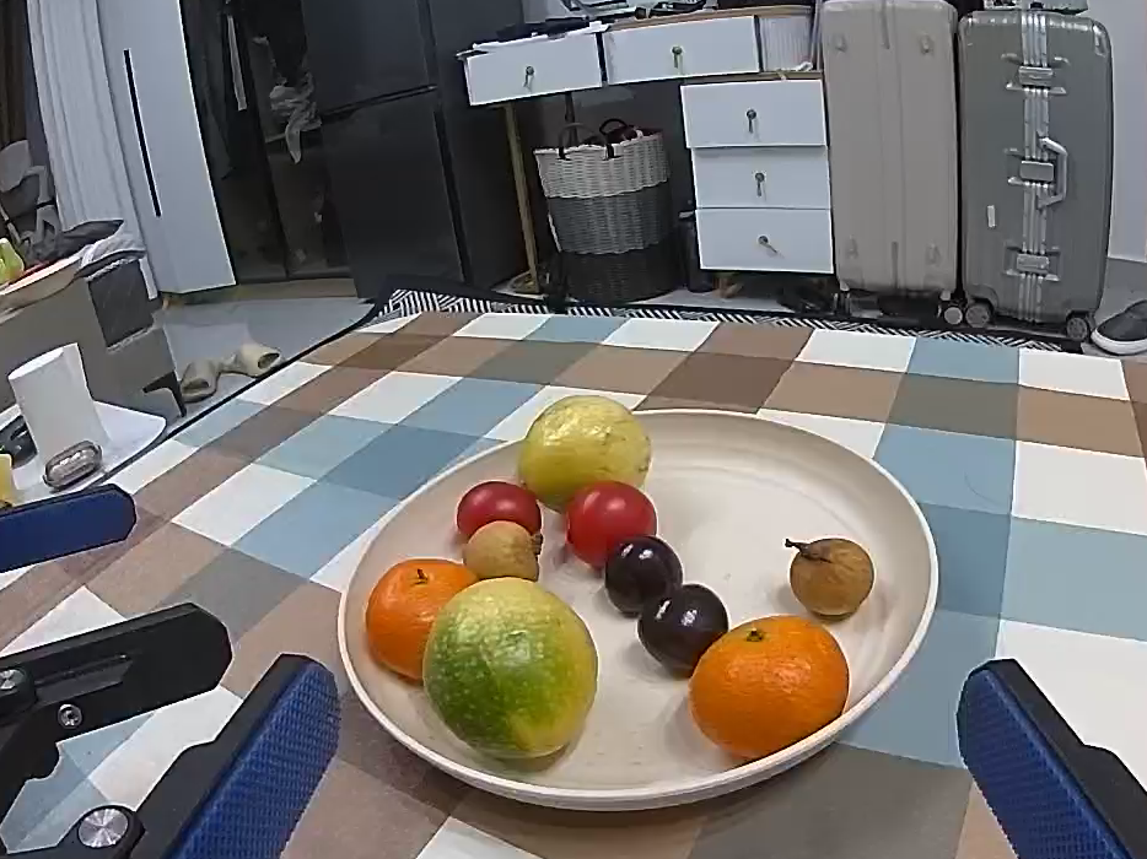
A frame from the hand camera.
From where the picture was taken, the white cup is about 65.5 cm away.
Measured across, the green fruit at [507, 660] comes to 5.0 cm.
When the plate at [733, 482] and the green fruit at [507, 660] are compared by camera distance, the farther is the plate.
